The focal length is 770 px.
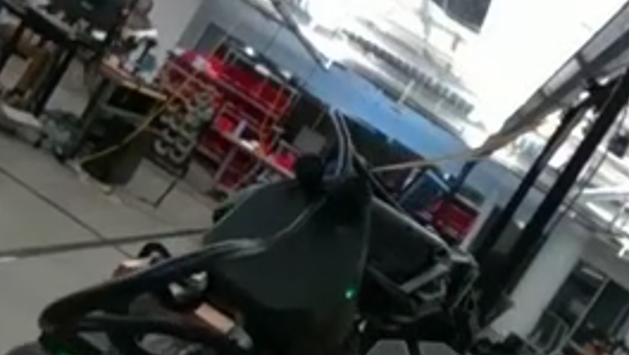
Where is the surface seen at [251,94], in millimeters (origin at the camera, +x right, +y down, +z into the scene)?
(-455, -600, 5785)

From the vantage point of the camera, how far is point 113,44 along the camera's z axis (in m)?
5.78

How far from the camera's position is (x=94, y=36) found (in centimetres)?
575.0

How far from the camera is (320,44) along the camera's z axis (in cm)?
563.9

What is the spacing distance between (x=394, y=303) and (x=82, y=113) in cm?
589.1

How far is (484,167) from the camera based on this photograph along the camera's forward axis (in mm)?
5154

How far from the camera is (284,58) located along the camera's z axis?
5728mm

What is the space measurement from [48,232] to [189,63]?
184.6 centimetres

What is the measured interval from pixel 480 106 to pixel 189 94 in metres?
2.13

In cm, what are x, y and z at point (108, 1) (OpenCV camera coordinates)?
(-147.1, -125.2, 574.9)

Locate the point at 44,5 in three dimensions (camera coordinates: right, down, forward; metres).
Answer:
(-1.906, -1.200, 5.681)

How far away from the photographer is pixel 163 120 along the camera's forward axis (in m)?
5.88

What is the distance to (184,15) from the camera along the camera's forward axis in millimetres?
5849

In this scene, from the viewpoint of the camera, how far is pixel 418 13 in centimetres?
541.5

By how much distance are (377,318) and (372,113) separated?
5.26 meters

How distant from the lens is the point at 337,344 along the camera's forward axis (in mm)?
351
